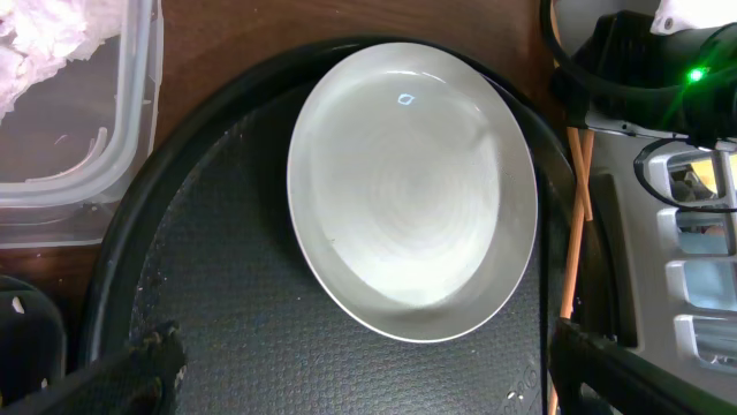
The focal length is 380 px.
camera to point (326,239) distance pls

22 cm

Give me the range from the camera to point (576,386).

8 cm

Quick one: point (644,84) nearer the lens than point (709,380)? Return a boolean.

true

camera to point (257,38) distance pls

22 cm

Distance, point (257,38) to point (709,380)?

38 cm

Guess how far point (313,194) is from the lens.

22 cm

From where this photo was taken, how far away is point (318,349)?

21 cm

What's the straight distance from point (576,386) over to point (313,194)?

16 cm

